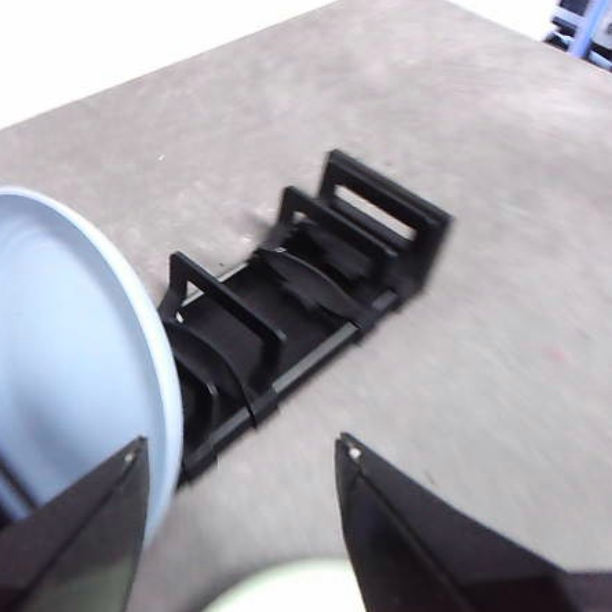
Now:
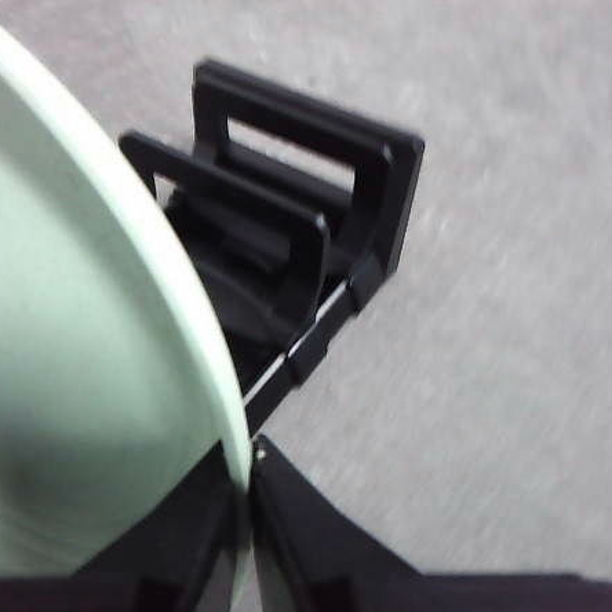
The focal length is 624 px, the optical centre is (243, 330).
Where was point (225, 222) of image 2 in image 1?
[327, 245]
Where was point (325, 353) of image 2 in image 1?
[376, 331]
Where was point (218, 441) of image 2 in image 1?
on the gripper
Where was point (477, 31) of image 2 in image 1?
[506, 147]
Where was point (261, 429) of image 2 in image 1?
[333, 364]
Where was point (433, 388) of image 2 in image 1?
[435, 360]
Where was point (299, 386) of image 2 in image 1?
[358, 346]
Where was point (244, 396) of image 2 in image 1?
[330, 341]
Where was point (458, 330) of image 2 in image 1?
[456, 332]
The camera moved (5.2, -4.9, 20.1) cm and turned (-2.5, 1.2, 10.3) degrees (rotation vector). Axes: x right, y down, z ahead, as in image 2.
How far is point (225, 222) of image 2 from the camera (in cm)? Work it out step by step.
In image 1: (327, 245)
Lens distortion: small
With the camera's turn undone = (327, 245) rotated by (2.5, -1.2, -10.3) degrees = (295, 205)
Disparity in x = 295 - 225 = 70 px
Pixels from centre = 295 - 243 = 52 px
Depth = (focal length * move right - pixels from centre * move ahead) / disparity = (624 * 5.2 - 52 * 20.1) / 70 = (3244.8 - 1045.2) / 70 = 2199.6 / 70 = 31.4 cm
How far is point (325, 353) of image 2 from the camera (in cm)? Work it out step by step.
In image 1: (376, 331)
Lens distortion: small
With the camera's turn undone = (376, 331) rotated by (2.5, -1.2, -10.3) degrees = (358, 281)
Disparity in y = 281 - 353 = -72 px
Pixels from centre = 281 - 330 = -49 px
Depth = (focal length * move down - pixels from centre * move ahead) / disparity = (624 * (-4.9) - (-49) * 20.1) / (-72) = (-3057.6 - (-984.9)) / (-72) = -2072.7 / (-72) = 28.8 cm
